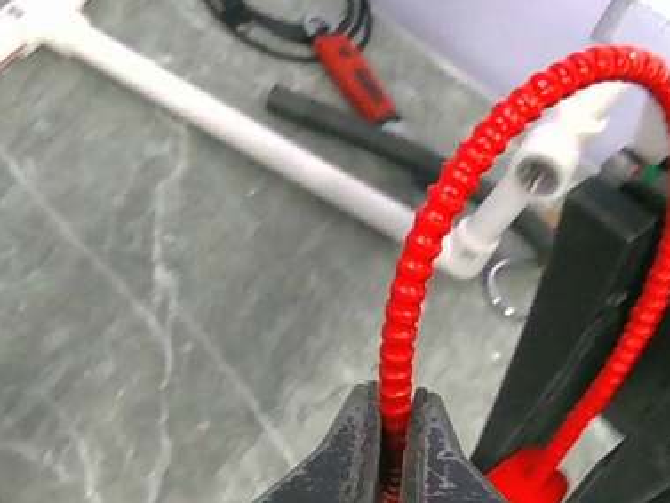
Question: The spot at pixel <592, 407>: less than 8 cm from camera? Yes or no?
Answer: No

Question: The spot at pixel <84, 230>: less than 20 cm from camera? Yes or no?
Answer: No

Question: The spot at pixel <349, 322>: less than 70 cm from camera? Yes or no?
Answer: Yes

